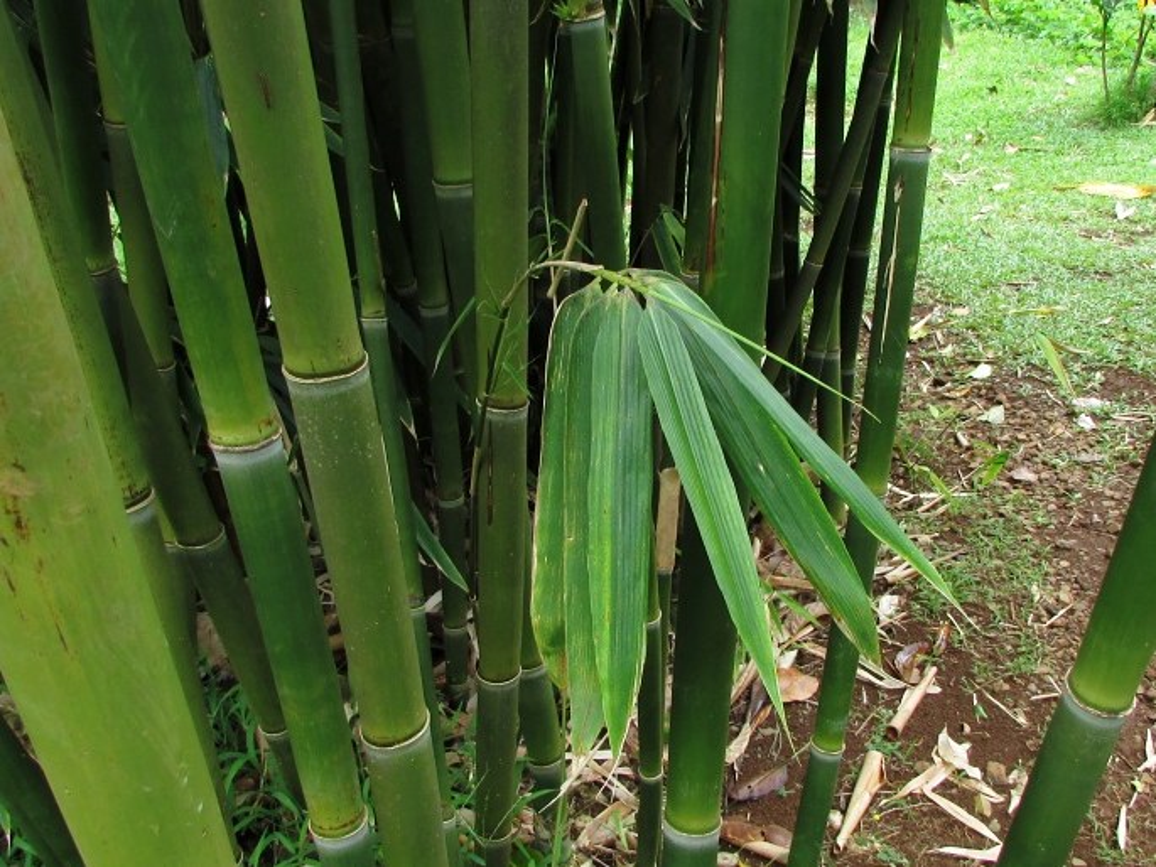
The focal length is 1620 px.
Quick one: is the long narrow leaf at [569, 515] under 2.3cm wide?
No

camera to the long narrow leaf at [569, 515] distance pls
117.1cm

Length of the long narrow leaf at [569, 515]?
33.1cm

